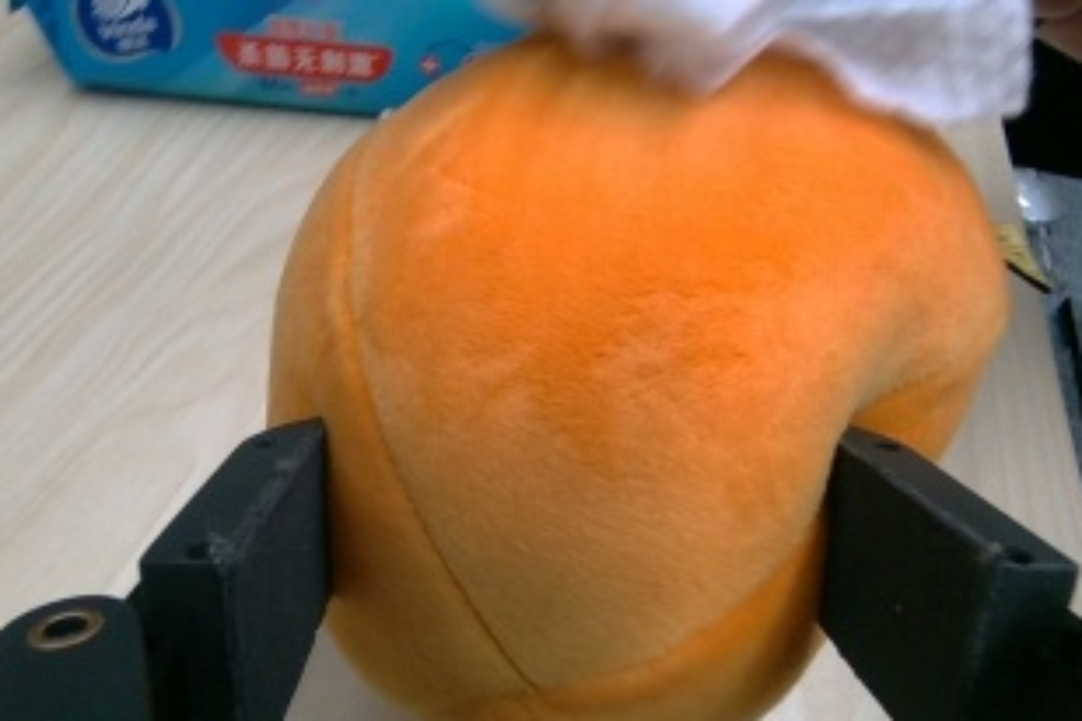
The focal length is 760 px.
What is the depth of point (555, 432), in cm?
7.3
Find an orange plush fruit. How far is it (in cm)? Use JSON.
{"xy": [632, 386], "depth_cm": 7.3}
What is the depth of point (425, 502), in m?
0.08
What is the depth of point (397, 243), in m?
0.08
